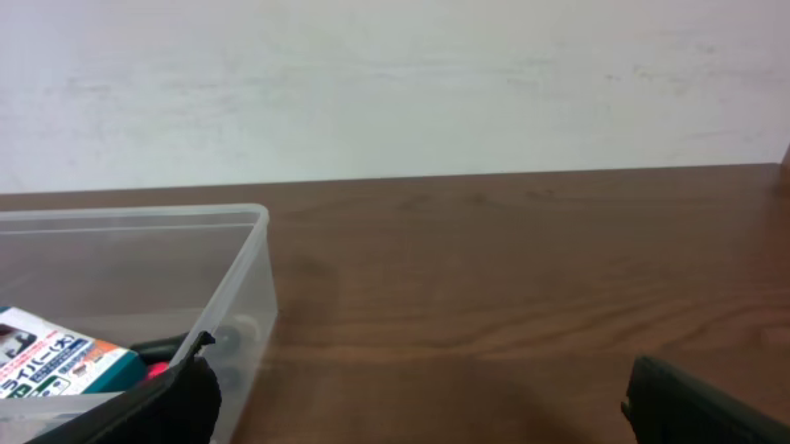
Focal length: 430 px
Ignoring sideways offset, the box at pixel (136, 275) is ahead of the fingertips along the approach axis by 23.8 cm.
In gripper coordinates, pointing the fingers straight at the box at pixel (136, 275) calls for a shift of 23.9 cm left and 10.8 cm down.
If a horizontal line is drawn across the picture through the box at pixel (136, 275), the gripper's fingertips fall below it.
